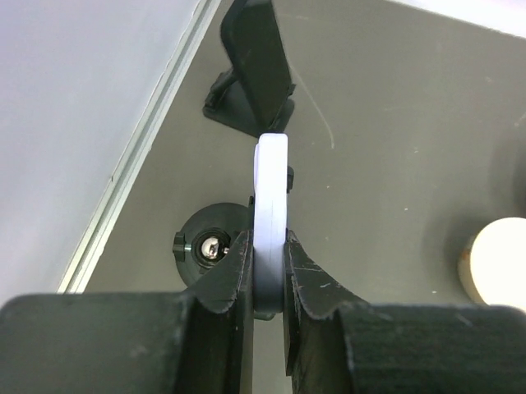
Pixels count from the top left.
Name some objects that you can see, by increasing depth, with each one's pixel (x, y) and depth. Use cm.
1. white cylindrical object: [270, 172], 12.6 cm
2. white cylindrical object: [492, 267], 33.8 cm
3. black phone stand: [227, 103], 44.1 cm

